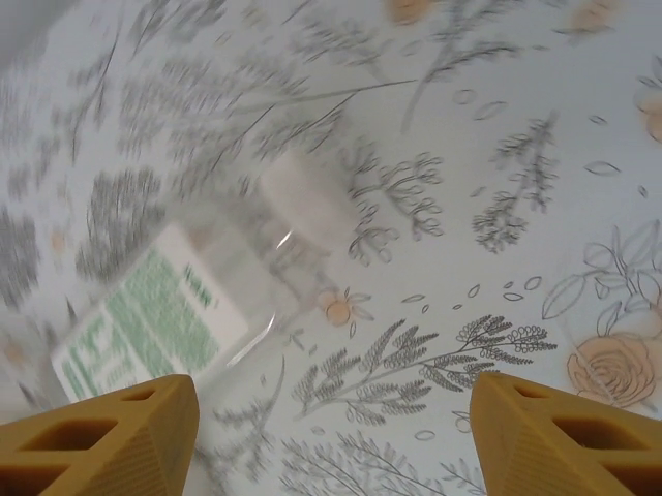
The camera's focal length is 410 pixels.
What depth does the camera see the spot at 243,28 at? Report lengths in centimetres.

19.2 centimetres

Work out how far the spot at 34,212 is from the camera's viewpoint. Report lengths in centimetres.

24.0 centimetres

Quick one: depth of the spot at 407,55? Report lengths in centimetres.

16.7 centimetres

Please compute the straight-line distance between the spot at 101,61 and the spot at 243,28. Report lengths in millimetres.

89 millimetres

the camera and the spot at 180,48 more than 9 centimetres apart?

yes

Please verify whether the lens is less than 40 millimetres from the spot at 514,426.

no

